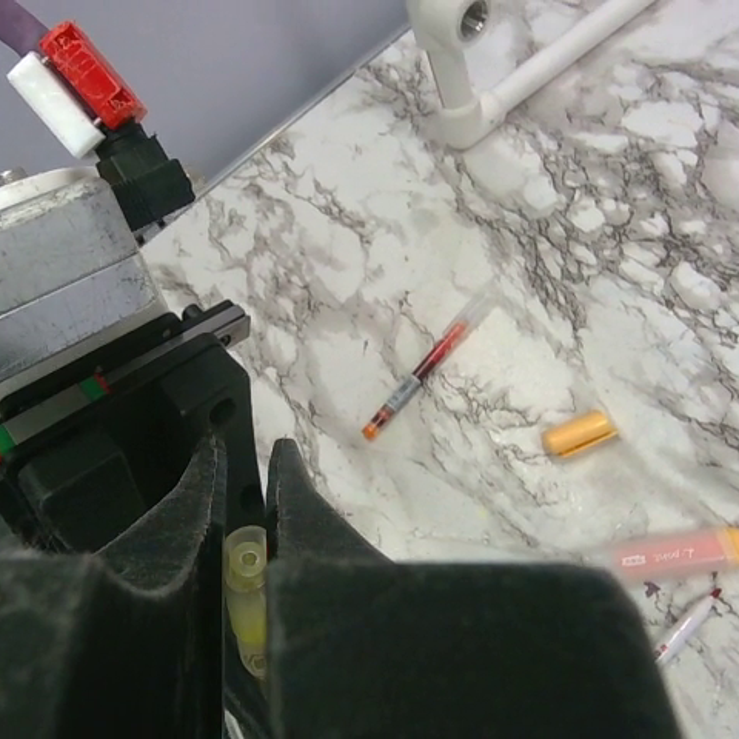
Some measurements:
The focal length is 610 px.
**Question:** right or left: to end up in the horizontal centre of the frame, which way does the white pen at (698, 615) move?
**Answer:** left

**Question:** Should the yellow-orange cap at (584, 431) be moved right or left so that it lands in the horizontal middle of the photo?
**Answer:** left

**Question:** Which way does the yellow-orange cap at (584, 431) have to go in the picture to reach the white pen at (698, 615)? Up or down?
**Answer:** down

